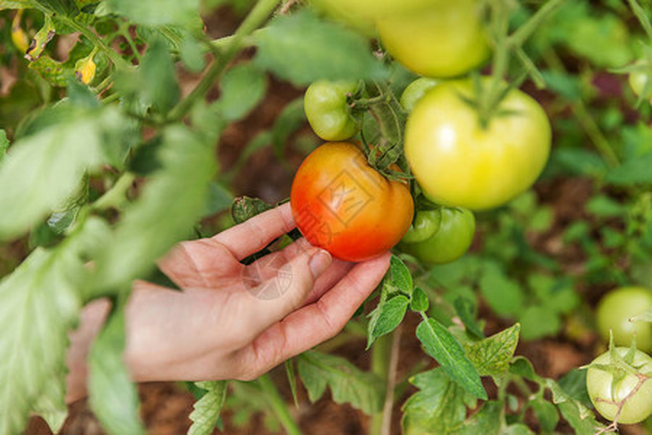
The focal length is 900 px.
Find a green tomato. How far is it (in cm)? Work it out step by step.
Pixel: (475, 147)
Opposite edges: (404, 144), (549, 150)
Size in pixels = √((549 − 404)² + (150 − 144)²) = 145 px
Real size ≈ 6.6 cm
Distance = focal length × real size ÷ size in pixels = 900 × 6.6 ÷ 145 = 41.0 cm
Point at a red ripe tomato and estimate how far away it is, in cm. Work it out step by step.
Pixel: (349, 203)
Opposite edges: (300, 167), (399, 241)
Size in pixels = √((399 − 300)² + (241 − 167)²) = 124 px
Real size ≈ 7.1 cm
Distance = focal length × real size ÷ size in pixels = 900 × 7.1 ÷ 124 = 51.5 cm
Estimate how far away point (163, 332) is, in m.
0.492
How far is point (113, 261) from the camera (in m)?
0.351
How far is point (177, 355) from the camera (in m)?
0.499
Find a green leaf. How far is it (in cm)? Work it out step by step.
Pixel: (158, 212)
Opposite edges: (102, 290), (203, 142)
Size in pixels = √((203 − 102)² + (290 − 142)²) = 179 px
Real size ≈ 7.1 cm
Distance = focal length × real size ÷ size in pixels = 900 × 7.1 ÷ 179 = 35.7 cm
